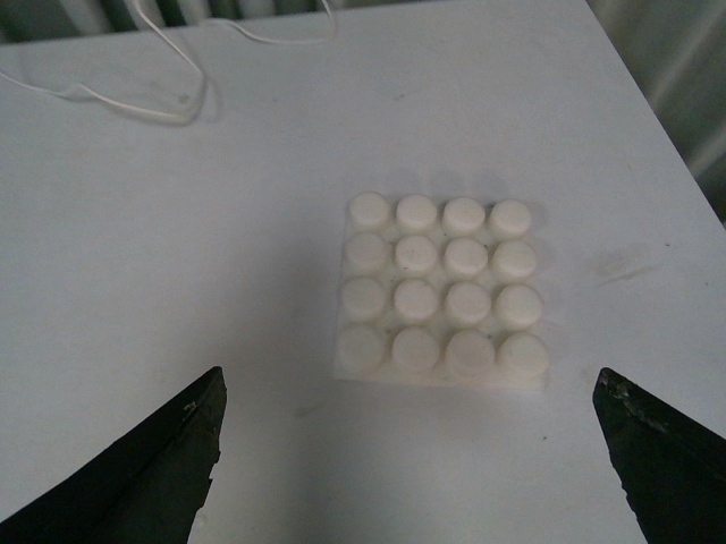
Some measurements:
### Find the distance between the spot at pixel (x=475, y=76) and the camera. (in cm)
38.8 cm

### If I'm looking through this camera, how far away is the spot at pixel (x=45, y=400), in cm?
26.1 cm

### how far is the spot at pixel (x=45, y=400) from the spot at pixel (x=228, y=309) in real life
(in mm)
115 mm

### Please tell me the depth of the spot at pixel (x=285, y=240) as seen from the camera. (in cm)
31.7 cm

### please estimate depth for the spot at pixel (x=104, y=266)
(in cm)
30.5 cm

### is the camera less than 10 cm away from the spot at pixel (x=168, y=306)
no

